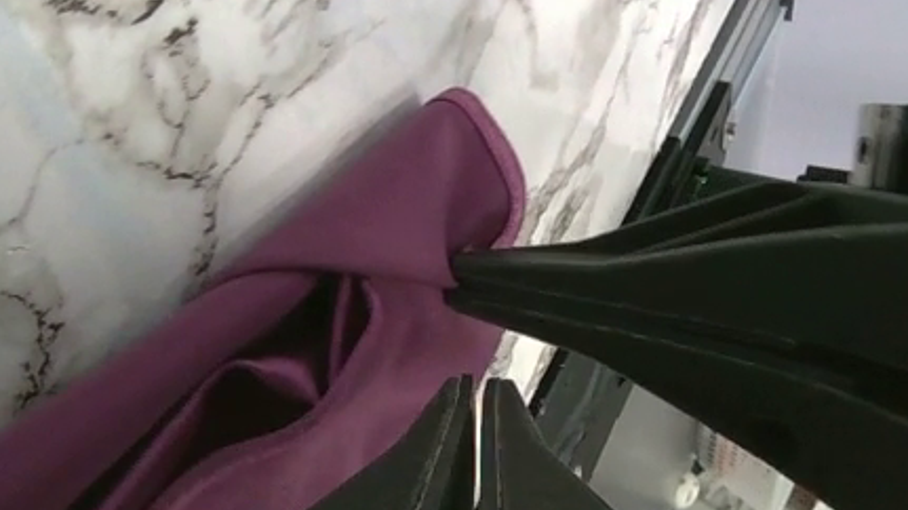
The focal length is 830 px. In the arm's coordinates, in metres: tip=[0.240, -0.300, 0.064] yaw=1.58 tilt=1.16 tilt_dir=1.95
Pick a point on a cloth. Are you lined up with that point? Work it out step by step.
Cloth: at (226, 422)
Spot straight below the gripper: (475, 394)
Error right in the picture ~ -0.023 m
Error up in the picture ~ -0.003 m
Picture right, in the arm's axes = (cos(yaw), sin(yaw)) = (cos(1.58), sin(1.58)) = (-0.009, 1.000)
Picture up, in the arm's axes = (-sin(yaw), cos(yaw)) = (-1.000, -0.009)
Move = error right * picture right + error up * picture up = -0.023 * (-0.009, 1.000) + (-0.003) * (-1.000, -0.009) = (0.003, -0.023) m
Target = tip + move = (0.240, -0.300) + (0.003, -0.023) = (0.243, -0.323) m
Length of the move = sqrt(0.003**2 + (-0.023)**2) = 0.023 m
Lined up (within 0.02 m)? 0.023 >= 0.02, so no
